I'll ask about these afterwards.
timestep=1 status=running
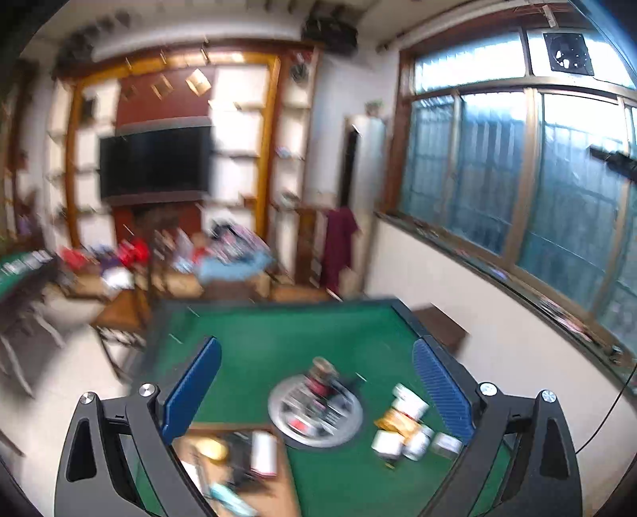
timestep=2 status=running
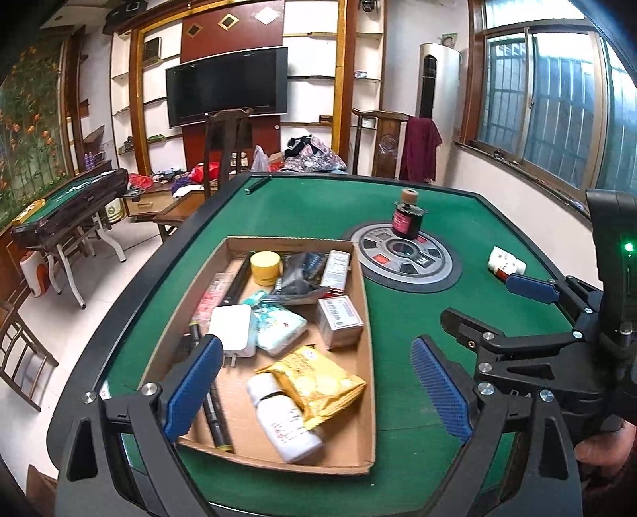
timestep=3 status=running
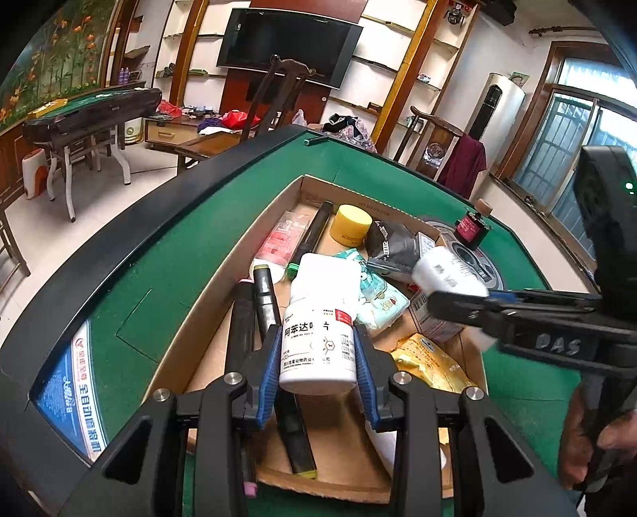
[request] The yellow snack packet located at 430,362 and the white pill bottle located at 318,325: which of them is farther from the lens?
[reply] yellow snack packet
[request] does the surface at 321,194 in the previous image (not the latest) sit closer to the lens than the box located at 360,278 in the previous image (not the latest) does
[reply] no
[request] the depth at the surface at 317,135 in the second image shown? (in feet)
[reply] 6.7
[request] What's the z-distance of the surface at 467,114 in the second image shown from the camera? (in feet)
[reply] 4.8
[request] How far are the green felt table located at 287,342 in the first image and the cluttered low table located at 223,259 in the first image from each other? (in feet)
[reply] 4.7
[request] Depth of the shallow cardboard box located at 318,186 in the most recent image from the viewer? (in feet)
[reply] 1.0
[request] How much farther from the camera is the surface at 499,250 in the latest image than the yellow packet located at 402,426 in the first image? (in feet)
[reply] 0.3
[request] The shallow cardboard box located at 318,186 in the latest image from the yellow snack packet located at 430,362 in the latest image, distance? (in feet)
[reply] 0.8
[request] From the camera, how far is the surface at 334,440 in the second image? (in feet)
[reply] 0.6
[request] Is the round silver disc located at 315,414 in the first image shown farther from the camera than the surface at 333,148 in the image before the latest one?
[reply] no
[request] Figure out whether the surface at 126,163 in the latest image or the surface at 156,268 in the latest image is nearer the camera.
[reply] surface at 156,268 in the latest image
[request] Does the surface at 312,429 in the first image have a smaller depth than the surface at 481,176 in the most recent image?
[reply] yes
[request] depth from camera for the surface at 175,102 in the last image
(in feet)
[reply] 6.0
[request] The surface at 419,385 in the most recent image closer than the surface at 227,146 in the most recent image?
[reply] yes
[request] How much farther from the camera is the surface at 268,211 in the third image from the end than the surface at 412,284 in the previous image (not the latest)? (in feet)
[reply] 6.0
